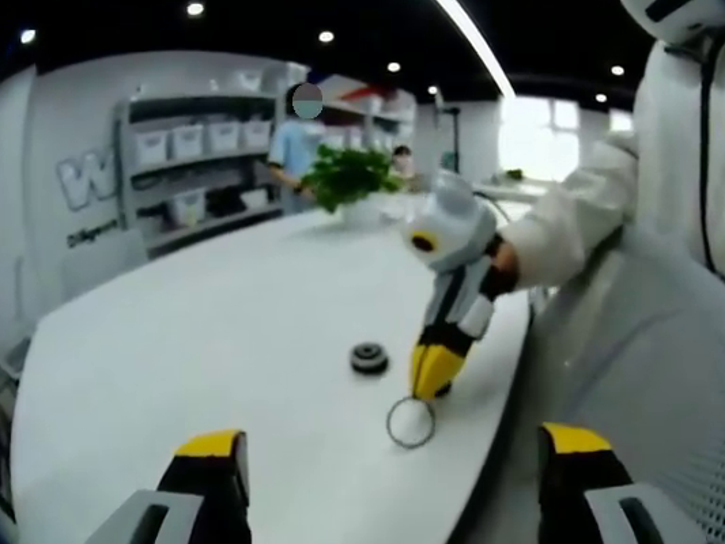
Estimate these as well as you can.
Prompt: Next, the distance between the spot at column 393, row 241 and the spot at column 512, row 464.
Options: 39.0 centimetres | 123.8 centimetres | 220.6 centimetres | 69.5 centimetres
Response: 69.5 centimetres

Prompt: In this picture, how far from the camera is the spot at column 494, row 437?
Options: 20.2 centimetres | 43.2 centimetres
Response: 20.2 centimetres

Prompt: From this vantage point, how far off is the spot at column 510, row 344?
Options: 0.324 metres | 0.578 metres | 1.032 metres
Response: 0.324 metres

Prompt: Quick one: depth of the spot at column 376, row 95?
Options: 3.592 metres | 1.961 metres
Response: 3.592 metres

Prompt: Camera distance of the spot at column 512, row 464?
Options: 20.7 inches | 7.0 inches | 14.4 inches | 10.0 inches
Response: 7.0 inches

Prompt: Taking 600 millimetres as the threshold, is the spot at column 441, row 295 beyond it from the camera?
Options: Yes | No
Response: No

